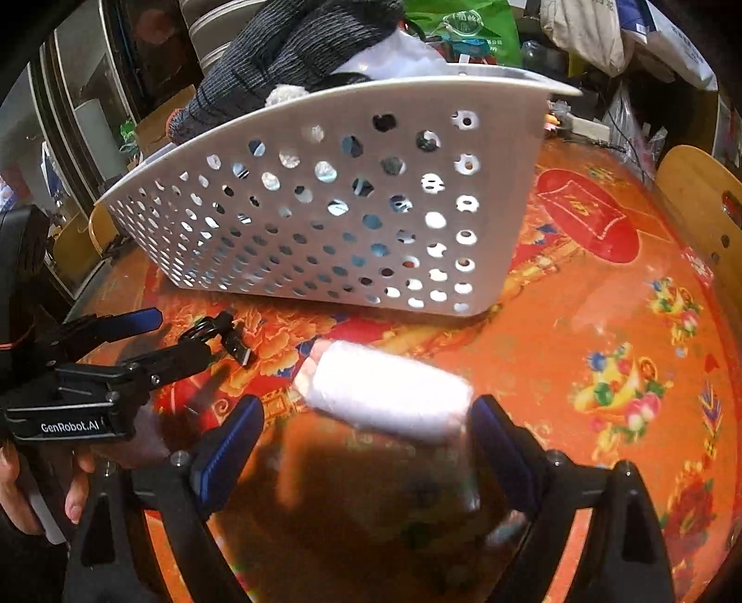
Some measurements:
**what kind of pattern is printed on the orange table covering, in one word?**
floral

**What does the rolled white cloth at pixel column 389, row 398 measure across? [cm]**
About 3.3cm.

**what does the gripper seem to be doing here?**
picking up a white roll

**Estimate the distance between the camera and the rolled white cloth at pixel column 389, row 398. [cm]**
About 11.0cm.

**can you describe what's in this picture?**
black gripper jaws are around a white roll on a colorful orange table, with a white plastic basket full of things behind it and another gripper at the left.

